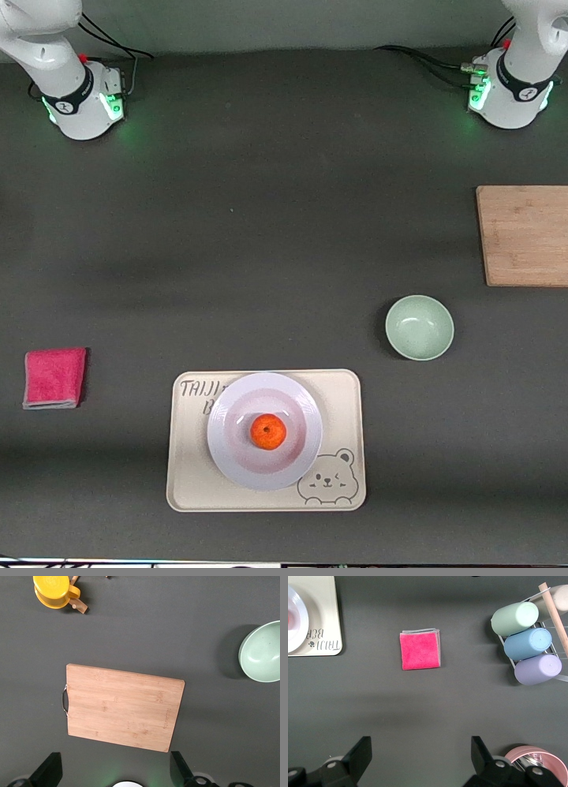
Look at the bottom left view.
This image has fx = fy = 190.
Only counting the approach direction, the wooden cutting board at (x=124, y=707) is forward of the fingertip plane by 38 cm.
